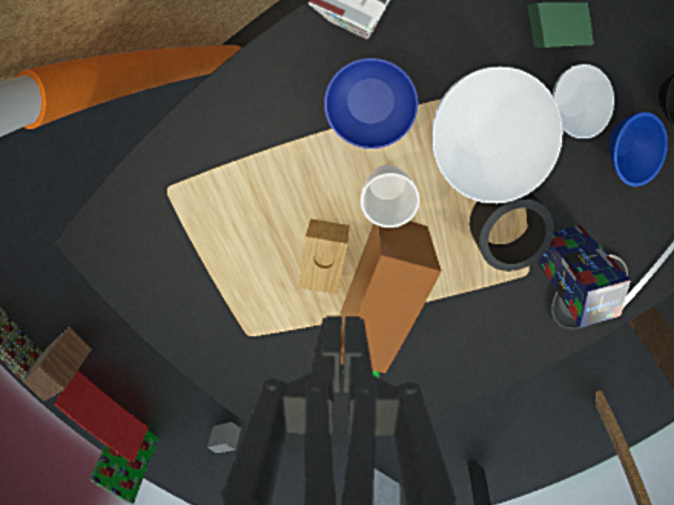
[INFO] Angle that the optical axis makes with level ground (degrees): 58 deg
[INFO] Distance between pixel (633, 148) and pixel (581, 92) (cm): 12 cm
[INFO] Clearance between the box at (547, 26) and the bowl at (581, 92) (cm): 2 cm
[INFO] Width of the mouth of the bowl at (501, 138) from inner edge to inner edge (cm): 14 cm
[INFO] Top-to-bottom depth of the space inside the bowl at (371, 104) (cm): 3 cm
